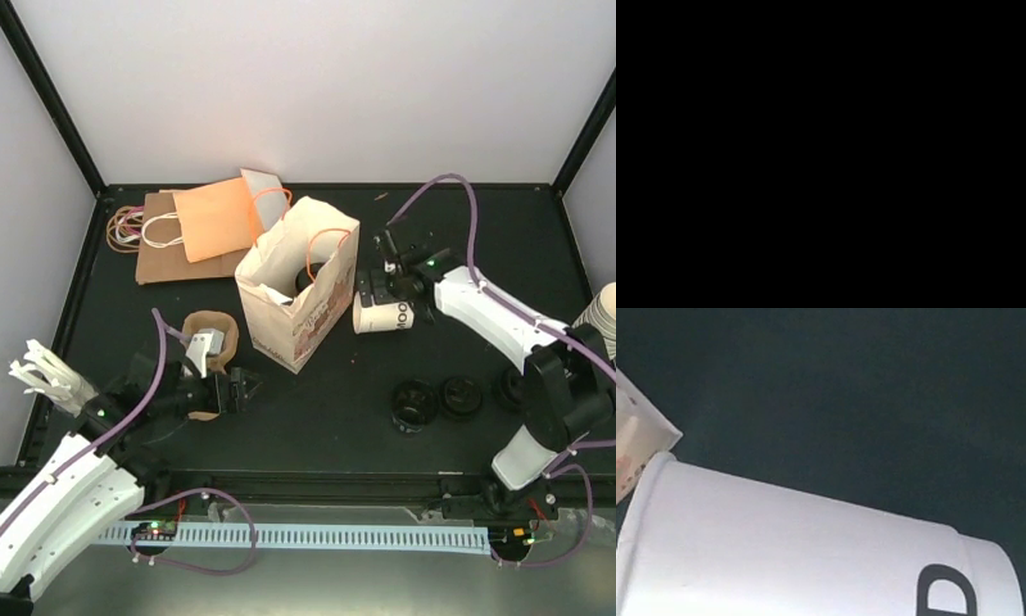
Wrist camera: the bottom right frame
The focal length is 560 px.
> Is the gap between the camera and point (660, 359) smaller than 10 cm? Format: JSON
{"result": false}
> What's the spatial distance between point (658, 425) and point (730, 338)? Use centimetres. Format: JSON
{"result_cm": 5.5}
> Who is nearer to the camera, point (658, 425) or point (954, 505)? Format: JSON
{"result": "point (658, 425)"}
> which one closer to camera, point (737, 368) or point (741, 488)? Format: JSON
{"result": "point (741, 488)"}
